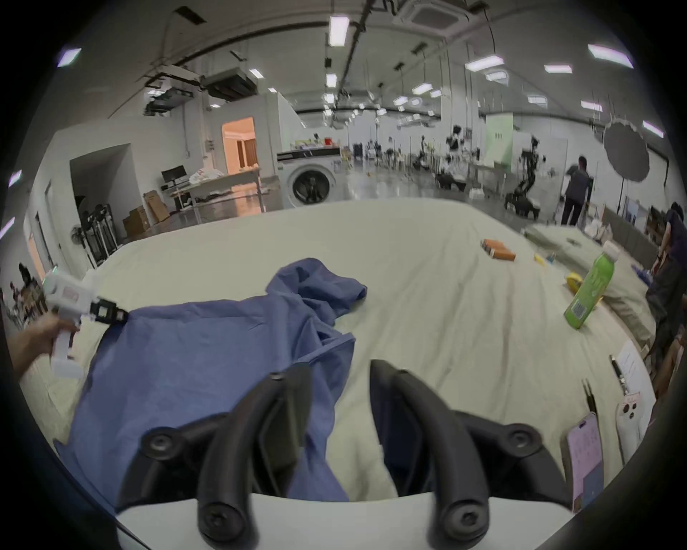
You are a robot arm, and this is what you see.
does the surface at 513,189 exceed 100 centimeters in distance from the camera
yes
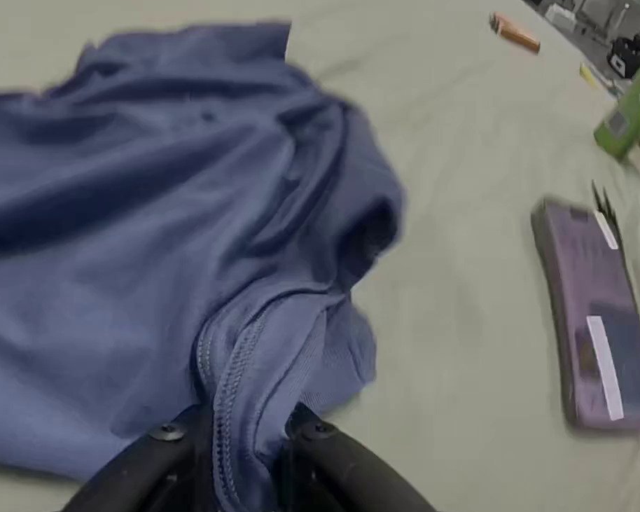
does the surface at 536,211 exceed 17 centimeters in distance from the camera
yes
